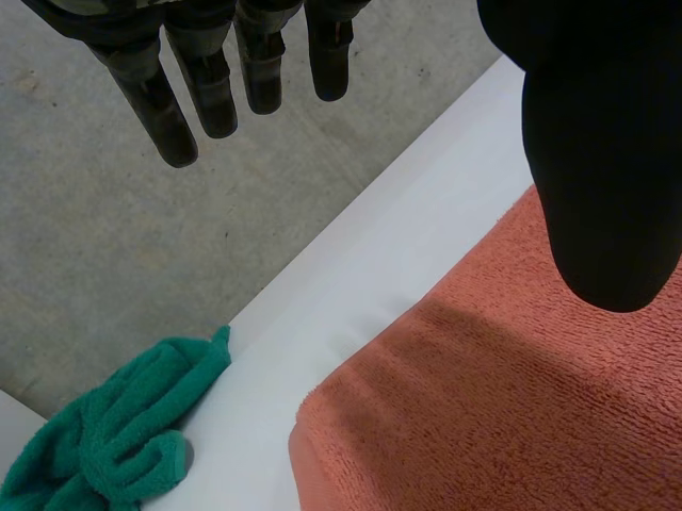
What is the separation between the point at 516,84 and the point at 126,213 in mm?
556

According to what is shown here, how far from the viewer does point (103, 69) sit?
1.824 feet

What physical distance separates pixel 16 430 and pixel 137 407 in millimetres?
263

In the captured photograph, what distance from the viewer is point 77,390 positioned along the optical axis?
1.961 ft

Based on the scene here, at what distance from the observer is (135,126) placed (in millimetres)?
577

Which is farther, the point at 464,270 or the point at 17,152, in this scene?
the point at 17,152

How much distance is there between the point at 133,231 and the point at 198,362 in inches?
9.77

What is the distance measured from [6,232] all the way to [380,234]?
492mm

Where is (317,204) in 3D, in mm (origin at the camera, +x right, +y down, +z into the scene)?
(-40, -87, 673)

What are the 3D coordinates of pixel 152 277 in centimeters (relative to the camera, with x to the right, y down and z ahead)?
(-27.7, 2.7, 61.0)

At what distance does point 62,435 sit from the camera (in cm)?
40.1

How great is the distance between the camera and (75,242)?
1.879ft

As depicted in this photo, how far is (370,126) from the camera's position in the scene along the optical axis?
68.3 centimetres

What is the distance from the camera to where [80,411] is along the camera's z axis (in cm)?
41.5

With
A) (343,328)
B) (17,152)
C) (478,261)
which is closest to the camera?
(478,261)

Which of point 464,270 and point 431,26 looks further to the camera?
point 431,26

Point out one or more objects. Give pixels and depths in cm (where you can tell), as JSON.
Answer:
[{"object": "green cloth", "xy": [118, 437], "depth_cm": 36.7}, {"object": "orange towel", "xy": [512, 405]}]

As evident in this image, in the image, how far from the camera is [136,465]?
35.0cm
